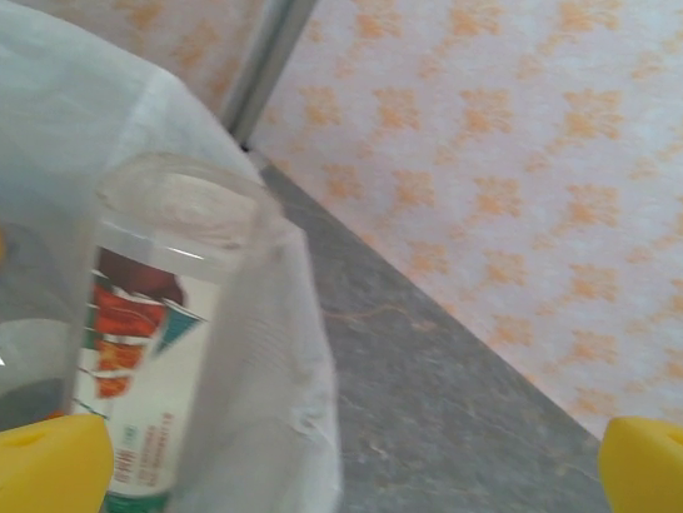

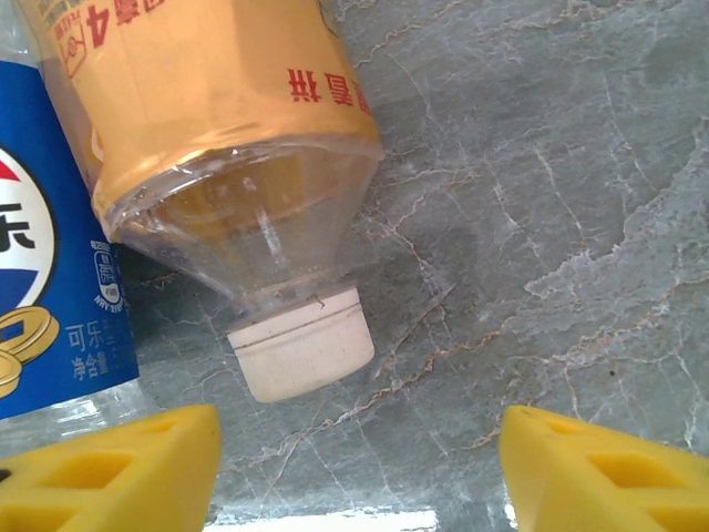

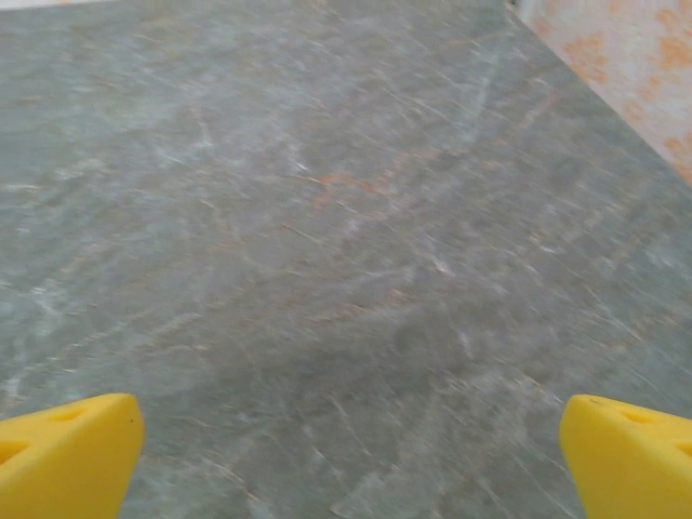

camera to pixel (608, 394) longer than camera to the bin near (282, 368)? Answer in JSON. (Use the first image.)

{"answer": true}

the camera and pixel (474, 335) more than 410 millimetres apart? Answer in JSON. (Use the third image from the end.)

{"answer": true}

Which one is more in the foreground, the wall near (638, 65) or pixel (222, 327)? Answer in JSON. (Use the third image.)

{"answer": "pixel (222, 327)"}

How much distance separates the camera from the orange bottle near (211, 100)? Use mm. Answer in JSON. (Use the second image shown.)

{"answer_mm": 70}

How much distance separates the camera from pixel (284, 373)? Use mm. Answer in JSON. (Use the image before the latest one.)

{"answer_mm": 86}

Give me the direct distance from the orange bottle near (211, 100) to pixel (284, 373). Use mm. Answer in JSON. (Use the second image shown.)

{"answer_mm": 52}

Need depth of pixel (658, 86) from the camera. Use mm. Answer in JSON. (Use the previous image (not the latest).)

{"answer_mm": 118}

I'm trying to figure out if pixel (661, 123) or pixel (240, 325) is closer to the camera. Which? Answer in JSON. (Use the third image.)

{"answer": "pixel (240, 325)"}

